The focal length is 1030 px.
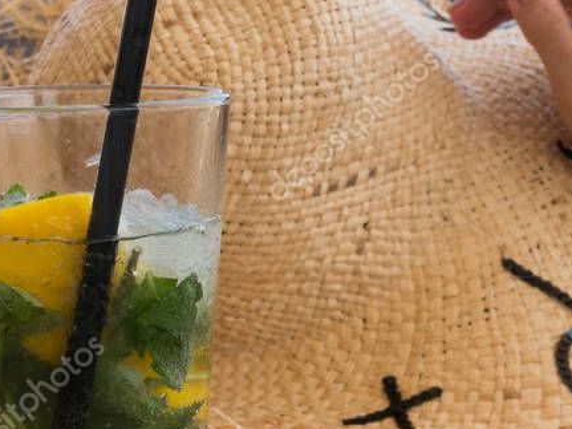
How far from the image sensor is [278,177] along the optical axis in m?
0.56

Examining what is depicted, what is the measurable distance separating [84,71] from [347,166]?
0.50 feet

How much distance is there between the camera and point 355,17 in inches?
22.4

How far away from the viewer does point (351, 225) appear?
1.88 ft

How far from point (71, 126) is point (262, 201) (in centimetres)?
27

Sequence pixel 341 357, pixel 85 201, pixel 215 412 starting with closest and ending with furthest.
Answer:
1. pixel 85 201
2. pixel 215 412
3. pixel 341 357

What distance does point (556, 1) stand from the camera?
596mm

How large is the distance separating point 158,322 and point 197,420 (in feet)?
0.15

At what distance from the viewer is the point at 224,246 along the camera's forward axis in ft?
1.89

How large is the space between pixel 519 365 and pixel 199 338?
26 cm

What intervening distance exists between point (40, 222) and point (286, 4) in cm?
30

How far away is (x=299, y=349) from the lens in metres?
0.58

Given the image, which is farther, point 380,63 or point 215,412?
point 380,63

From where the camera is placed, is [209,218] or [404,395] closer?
[209,218]

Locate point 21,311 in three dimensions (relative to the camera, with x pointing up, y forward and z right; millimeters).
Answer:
(-27, 289, -74)

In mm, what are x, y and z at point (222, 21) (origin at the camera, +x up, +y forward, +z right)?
(103, 550, -34)

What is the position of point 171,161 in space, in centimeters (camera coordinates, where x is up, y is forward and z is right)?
(2, 31, -3)

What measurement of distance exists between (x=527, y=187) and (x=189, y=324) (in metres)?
0.34

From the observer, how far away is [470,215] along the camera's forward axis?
0.59 m

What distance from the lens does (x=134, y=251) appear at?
293 mm

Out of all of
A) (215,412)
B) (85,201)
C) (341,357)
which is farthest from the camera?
(341,357)

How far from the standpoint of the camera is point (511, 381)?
1.72 feet
